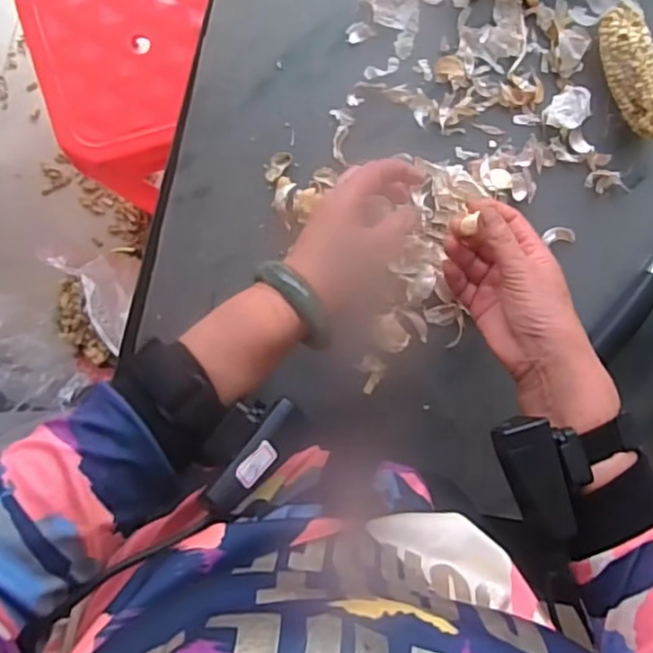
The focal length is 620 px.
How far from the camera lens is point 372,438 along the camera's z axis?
57.4 centimetres

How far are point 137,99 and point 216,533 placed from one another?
680 mm

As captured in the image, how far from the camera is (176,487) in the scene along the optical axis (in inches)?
15.18

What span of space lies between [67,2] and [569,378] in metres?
0.842

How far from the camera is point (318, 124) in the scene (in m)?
0.550

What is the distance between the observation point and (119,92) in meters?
0.855

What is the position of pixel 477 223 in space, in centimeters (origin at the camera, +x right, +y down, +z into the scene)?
(10.6, -7.3, 41.9)

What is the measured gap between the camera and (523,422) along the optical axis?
0.378m

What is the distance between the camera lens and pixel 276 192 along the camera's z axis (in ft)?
1.816

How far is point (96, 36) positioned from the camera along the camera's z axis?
0.849 meters

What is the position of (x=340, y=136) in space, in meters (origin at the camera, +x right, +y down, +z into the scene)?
(0.014, -0.173, 0.550)

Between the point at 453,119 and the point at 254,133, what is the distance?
179 millimetres

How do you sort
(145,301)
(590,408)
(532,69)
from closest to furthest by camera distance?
(590,408) < (532,69) < (145,301)

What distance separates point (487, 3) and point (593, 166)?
18.1 cm

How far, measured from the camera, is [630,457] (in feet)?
1.247

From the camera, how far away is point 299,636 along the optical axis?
0.218 meters

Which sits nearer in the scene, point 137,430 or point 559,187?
point 137,430

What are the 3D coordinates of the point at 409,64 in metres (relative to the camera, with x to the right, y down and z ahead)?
(0.075, -0.239, 0.535)

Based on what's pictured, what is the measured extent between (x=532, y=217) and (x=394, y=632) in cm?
41.2

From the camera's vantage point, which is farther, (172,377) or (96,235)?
(96,235)

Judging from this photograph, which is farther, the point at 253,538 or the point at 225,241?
the point at 225,241

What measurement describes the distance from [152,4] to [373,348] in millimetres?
610

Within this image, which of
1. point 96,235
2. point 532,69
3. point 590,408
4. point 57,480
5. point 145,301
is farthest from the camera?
point 96,235
